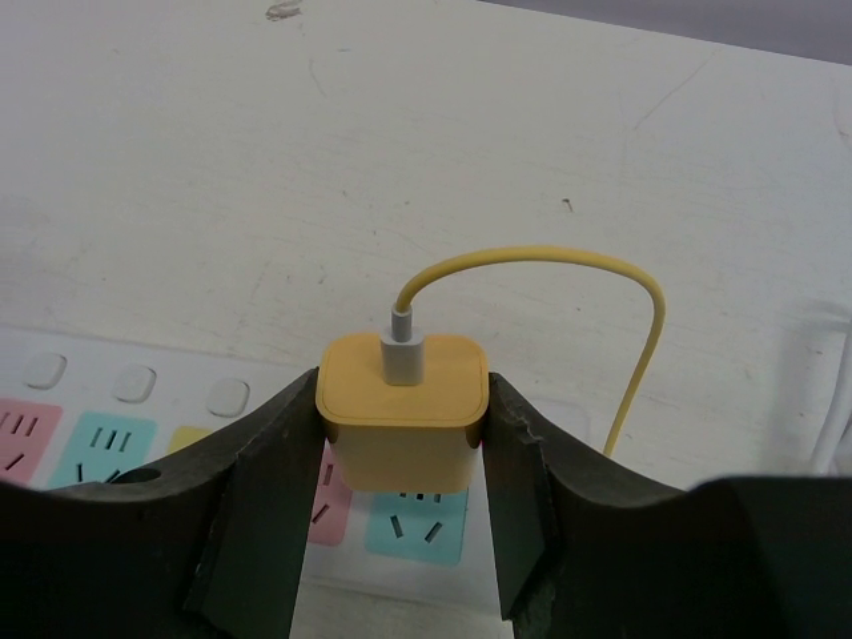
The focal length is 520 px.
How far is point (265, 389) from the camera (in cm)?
21.2
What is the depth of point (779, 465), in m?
0.22
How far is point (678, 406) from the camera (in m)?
0.23
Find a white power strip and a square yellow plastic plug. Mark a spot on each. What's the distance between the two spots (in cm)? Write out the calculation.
White power strip: pixel (406, 546), depth ≈ 18.2 cm
Square yellow plastic plug: pixel (401, 438), depth ≈ 12.6 cm
Difference across the image ≈ 5.0 cm
Depth difference = 18.2 - 12.6 = 5.6 cm
Total distance = sqrt(difference across the image^2 + depth difference^2) = sqrt(5.0^2 + 5.6^2) = 7.5 cm
